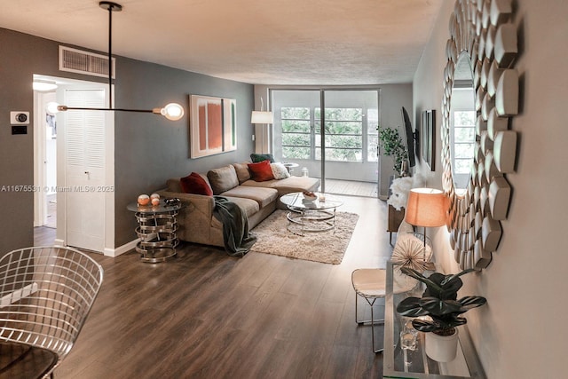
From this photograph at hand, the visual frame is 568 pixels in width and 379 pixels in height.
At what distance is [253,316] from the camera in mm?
3641

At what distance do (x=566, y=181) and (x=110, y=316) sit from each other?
3.59 metres

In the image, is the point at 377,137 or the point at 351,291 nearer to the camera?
the point at 351,291

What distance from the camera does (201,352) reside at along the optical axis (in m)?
3.05

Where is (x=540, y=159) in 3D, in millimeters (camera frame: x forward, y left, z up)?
(1007, -613, 72)

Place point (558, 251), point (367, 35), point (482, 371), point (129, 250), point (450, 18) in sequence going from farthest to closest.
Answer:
point (129, 250) > point (367, 35) > point (450, 18) > point (482, 371) > point (558, 251)

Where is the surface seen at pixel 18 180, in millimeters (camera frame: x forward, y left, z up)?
(3885, 2456, 82)

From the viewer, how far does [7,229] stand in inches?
151

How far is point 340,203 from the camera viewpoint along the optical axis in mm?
6281

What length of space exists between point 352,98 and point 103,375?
7.48 m

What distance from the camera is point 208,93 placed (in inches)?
281

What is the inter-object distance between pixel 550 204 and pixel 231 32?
10.4 feet

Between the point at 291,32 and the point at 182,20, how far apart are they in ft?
2.97

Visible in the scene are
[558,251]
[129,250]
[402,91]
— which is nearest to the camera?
[558,251]

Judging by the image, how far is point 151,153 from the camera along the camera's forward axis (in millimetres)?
5680

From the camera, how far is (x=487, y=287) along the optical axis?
1499 millimetres

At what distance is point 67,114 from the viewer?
17.3 ft

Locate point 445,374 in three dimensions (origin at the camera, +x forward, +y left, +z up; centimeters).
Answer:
(167, -64, -73)

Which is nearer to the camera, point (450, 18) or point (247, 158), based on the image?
point (450, 18)

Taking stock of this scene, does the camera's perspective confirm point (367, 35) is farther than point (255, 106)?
No

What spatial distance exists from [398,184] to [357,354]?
1647 millimetres

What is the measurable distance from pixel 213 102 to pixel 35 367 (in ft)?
19.4

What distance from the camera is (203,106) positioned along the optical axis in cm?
693
